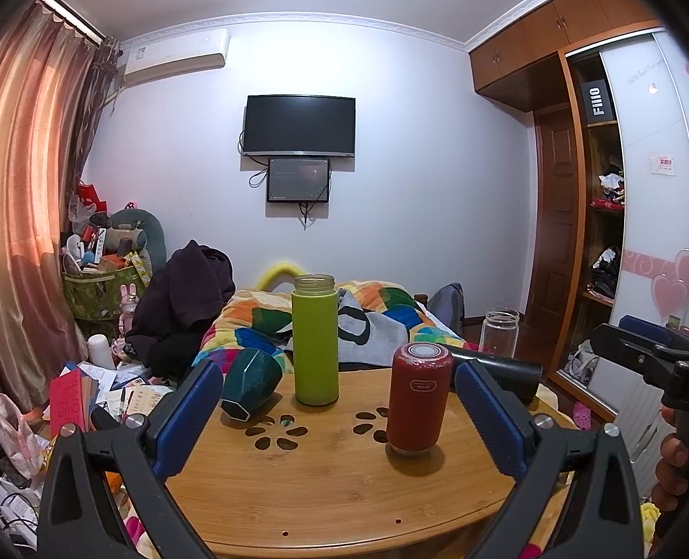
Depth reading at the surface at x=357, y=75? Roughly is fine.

Around 1.7 metres

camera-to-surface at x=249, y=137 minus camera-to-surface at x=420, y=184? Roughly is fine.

Around -0.3 metres

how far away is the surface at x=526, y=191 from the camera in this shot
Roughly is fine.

Around 2.1 metres

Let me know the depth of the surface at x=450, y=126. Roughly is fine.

Around 1.9 metres

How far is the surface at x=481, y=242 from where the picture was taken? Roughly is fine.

Around 2.2 metres

